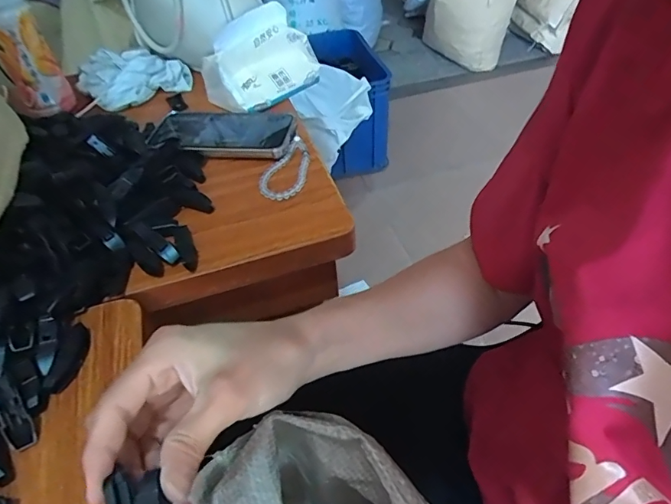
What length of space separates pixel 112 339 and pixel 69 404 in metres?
0.055

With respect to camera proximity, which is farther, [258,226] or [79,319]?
[258,226]

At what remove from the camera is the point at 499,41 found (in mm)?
1879

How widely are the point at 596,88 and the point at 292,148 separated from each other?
0.358m

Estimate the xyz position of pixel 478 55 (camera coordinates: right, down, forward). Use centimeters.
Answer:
(57.0, -78.2, 184.6)

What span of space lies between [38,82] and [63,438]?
47.8cm

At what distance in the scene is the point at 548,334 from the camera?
0.358 m

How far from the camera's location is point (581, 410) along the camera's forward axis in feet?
0.664

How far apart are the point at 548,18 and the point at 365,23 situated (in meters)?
0.708

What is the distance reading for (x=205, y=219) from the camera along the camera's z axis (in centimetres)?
46.2

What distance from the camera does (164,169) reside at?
472mm

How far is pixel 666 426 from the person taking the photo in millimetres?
177

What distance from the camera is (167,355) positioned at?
0.235 meters

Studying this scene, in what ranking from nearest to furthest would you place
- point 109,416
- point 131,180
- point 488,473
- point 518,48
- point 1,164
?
point 109,416, point 488,473, point 1,164, point 131,180, point 518,48

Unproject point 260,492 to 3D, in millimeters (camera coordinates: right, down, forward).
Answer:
(-52, 167, 322)

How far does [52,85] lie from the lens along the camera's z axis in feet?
1.967

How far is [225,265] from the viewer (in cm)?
41.9

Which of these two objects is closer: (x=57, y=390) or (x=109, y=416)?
(x=109, y=416)

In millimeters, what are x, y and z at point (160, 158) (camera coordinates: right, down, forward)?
(-187, -100, 496)

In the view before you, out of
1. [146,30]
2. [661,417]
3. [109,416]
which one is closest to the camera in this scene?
[661,417]

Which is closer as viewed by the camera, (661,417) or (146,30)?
(661,417)

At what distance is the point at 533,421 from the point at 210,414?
0.759 feet

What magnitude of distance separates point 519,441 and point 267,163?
36.2cm
